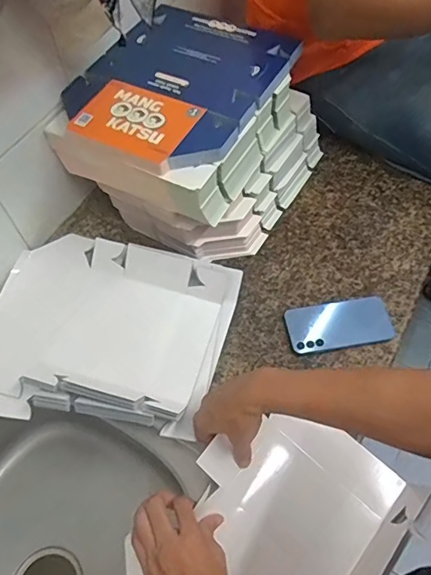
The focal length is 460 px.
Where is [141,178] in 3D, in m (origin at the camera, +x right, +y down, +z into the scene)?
(-0.108, -0.160, 0.677)

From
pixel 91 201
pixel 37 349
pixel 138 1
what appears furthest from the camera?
pixel 91 201

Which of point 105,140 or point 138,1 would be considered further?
point 105,140

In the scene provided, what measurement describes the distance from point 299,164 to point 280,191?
0.082 meters

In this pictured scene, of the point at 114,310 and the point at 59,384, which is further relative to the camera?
the point at 114,310

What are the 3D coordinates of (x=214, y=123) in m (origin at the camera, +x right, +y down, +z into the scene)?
(-0.001, -0.236, 0.663)

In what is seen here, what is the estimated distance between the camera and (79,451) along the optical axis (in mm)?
765

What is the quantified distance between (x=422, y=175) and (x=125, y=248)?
0.573 meters

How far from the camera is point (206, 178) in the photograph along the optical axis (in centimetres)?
64.6

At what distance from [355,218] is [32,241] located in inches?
22.50

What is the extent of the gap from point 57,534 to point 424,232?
788 mm

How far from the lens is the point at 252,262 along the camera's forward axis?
0.800m

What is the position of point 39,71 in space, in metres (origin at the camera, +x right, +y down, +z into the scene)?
(-0.256, -0.315, 0.667)

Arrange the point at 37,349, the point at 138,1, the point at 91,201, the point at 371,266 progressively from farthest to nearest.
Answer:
1. the point at 91,201
2. the point at 371,266
3. the point at 37,349
4. the point at 138,1

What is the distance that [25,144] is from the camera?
2.276 ft

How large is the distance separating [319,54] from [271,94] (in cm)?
15.8

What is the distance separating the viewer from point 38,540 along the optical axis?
2.348ft

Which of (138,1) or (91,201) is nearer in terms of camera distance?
(138,1)

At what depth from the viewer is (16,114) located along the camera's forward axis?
0.660 metres

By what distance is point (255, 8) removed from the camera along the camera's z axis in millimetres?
841

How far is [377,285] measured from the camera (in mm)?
767

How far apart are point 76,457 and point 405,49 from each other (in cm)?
85.4

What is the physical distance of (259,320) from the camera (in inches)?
29.19
